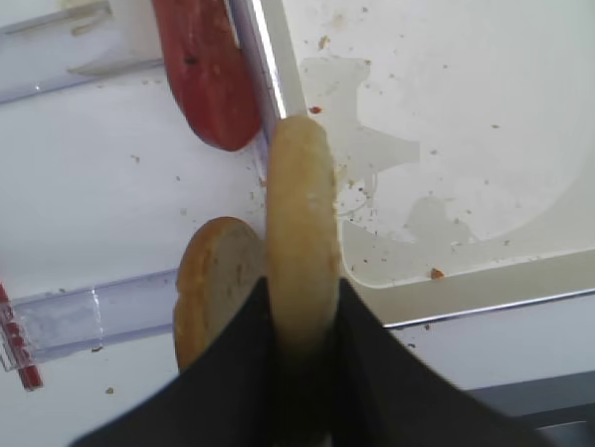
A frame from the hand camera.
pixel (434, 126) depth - 23 centimetres.
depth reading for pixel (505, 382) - 28 centimetres.
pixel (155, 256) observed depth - 27 centimetres.
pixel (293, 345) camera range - 10 centimetres.
